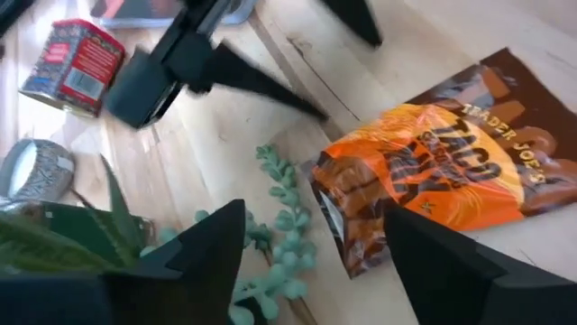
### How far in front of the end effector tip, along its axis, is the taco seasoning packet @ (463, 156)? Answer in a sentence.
I'd say 3.7 cm.

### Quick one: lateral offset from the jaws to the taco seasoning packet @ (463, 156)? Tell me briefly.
Should be 7.4 cm right.

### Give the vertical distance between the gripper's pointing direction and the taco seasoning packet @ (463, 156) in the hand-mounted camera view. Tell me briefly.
Roughly 1.0 cm up.

